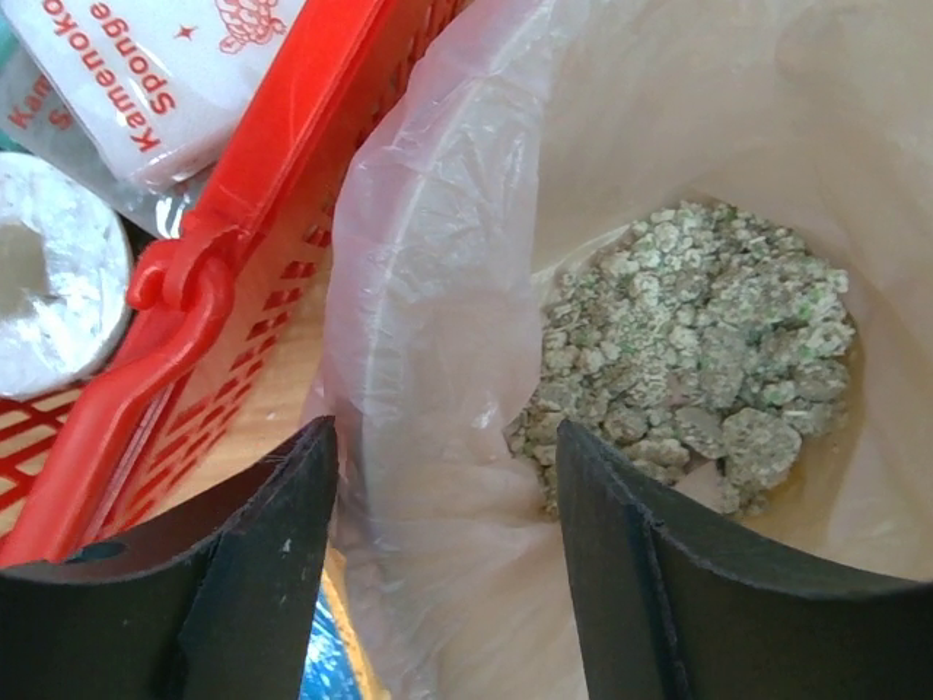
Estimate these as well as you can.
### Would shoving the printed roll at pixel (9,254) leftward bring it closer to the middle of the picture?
no

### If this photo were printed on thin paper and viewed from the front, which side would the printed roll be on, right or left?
left

